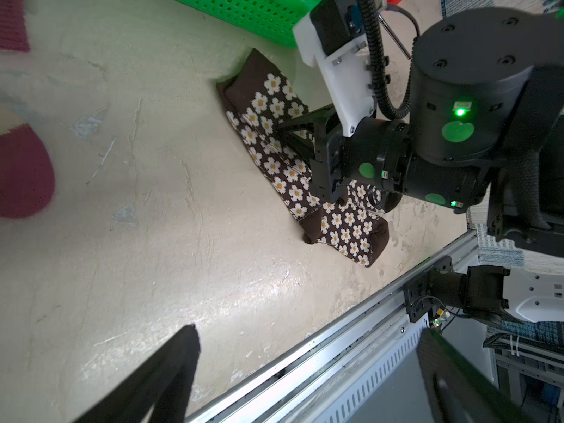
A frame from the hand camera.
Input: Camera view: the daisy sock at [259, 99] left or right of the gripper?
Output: left
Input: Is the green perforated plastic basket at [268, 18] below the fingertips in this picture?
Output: no
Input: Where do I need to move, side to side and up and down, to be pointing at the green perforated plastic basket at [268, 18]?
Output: left 5 cm, up 14 cm
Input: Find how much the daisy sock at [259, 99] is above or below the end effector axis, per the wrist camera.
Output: up 7 cm
